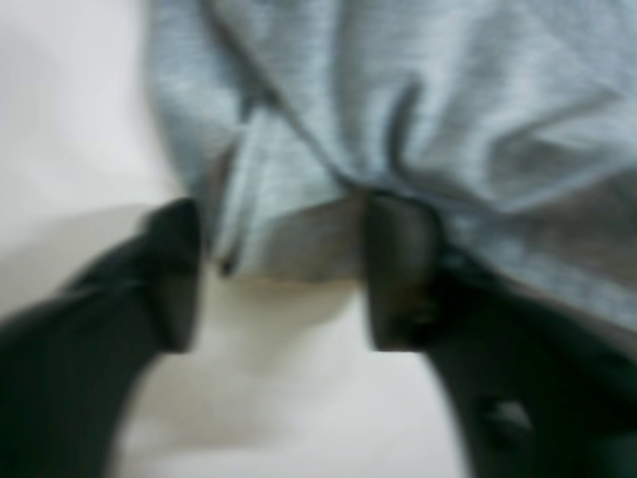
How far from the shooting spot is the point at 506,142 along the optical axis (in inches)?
4.32

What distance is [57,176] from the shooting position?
114mm

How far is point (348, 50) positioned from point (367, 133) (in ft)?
0.082

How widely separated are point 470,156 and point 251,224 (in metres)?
0.067

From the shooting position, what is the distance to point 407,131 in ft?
0.353

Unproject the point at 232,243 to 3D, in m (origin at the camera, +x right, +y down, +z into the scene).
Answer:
(-0.026, 0.001, 0.108)

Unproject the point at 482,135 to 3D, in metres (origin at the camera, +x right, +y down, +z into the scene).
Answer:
(0.047, -0.030, 0.109)

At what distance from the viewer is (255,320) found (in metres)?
0.120

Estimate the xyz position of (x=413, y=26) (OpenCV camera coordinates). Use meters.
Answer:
(0.028, -0.062, 0.108)

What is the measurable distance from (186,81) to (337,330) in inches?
3.58

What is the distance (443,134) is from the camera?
109 mm

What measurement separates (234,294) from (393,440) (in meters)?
0.073

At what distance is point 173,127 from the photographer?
108 mm

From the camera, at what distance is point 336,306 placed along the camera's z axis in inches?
4.73

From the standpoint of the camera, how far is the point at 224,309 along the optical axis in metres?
0.119

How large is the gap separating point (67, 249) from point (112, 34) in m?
0.072

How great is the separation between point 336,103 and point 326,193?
0.027 meters

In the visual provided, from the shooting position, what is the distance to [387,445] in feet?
0.403
